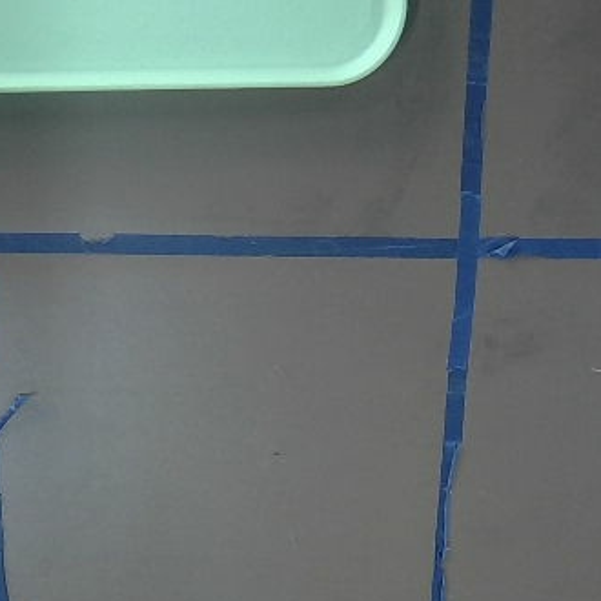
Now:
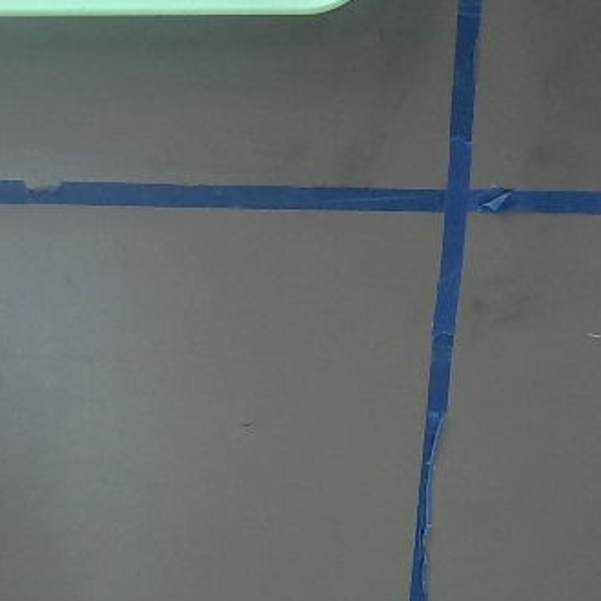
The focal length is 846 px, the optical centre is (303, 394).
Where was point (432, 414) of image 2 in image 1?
[448, 443]
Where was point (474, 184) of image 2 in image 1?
[483, 233]
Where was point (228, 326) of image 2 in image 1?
[261, 363]
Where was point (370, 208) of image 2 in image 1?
[389, 255]
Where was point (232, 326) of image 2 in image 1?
[264, 363]
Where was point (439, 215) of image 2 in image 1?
[453, 261]
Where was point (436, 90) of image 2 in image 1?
[447, 150]
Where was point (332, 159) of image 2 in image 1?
[355, 212]
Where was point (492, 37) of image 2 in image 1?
[497, 103]
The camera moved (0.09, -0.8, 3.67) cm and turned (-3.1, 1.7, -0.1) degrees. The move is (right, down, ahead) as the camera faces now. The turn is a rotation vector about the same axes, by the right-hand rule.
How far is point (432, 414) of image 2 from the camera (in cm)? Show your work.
Match in image 1: (448, 443)
Lens distortion: small
With the camera's turn undone = (448, 443) rotated by (3.1, -1.7, 0.1) degrees = (422, 397)
Shift in y = 397 − 414 = -17 px
Pixels from centre = 397 − 394 = 3 px
Depth = (focal length × move down − pixels from centre × move ahead) ÷ shift = (846 × (-0.8) − 3 × 3.67) ÷ (-17) = (-676.8 − 11.01) ÷ (-17) = -687.81 ÷ (-17) = 40.5 cm
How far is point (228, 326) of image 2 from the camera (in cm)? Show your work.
Match in image 1: (261, 363)
Lens distortion: small
With the camera's turn undone = (261, 363) rotated by (3.1, -1.7, 0.1) degrees = (236, 317)
Shift in y = 317 − 326 = -9 px, too small to triangulate
Depth ≈ 39.1 cm
